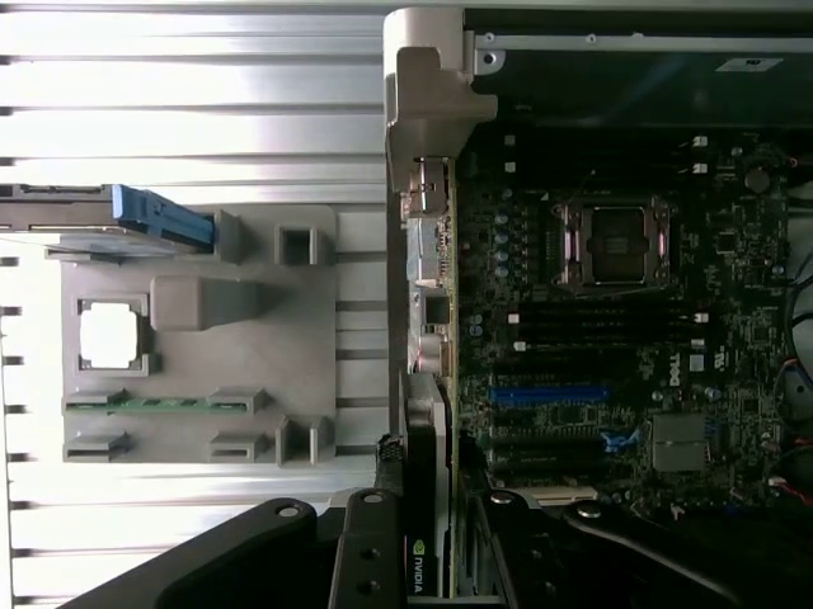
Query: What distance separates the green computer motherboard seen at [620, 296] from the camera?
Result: Approximately 39.2 centimeters
